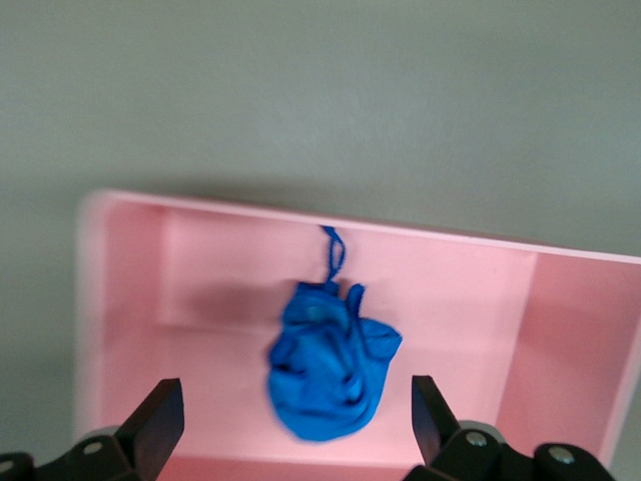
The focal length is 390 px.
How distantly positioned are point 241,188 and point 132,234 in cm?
8.3

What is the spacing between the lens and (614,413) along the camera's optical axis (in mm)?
247

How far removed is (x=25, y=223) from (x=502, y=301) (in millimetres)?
372

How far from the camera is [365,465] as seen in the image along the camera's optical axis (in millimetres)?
343

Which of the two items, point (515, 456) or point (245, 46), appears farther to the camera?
point (245, 46)

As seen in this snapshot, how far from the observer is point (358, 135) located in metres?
0.284

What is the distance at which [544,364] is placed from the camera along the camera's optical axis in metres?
0.303

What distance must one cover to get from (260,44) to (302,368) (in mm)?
234

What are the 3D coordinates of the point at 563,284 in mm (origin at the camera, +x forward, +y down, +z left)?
(288, 31, -180)

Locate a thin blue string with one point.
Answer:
(332, 256)

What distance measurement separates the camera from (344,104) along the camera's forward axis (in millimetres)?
279

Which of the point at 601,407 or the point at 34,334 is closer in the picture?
the point at 601,407

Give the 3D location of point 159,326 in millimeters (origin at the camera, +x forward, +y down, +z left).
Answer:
(298, 65, 126)

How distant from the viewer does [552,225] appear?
314 mm

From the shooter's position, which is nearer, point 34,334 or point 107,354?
point 107,354

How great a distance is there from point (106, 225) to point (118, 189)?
0.287 ft

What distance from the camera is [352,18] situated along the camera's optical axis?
0.878 feet

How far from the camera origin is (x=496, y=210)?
12.07 inches

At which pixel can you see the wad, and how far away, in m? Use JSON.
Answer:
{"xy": [331, 362], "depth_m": 0.265}
